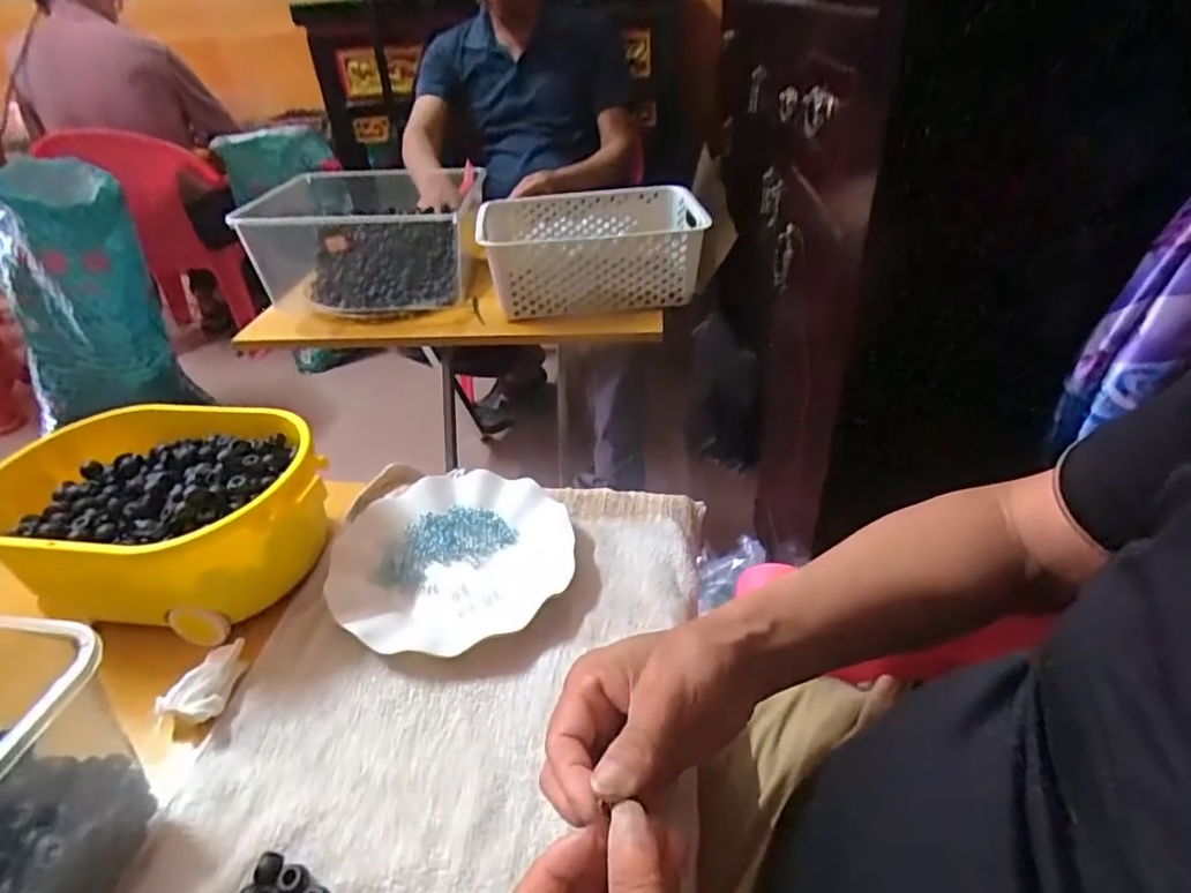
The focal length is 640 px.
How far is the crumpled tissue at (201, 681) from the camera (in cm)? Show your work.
Edge pixels: (157, 715), (244, 638)
True span ~ 7.7 cm
Span in pixels = sqrt((244 - 157)**2 + (715 - 638)**2) = 116 px
Distance = focal length * true span / span in pixels = 640 * 7.7 / 116 = 42.5 cm
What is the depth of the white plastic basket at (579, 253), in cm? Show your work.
Edge pixels: (475, 241), (712, 222)
True span ~ 35.0 cm
Span in pixels = sqrt((712 - 475)**2 + (241 - 222)**2) = 238 px
Distance = focal length * true span / span in pixels = 640 * 35.0 / 238 = 94.1 cm
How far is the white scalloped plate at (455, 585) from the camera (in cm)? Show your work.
Edge pixels: (329, 563), (574, 563)
True span ~ 19.6 cm
Span in pixels = 574 - 329 = 245 px
Distance = focal length * true span / span in pixels = 640 * 19.6 / 245 = 51.2 cm
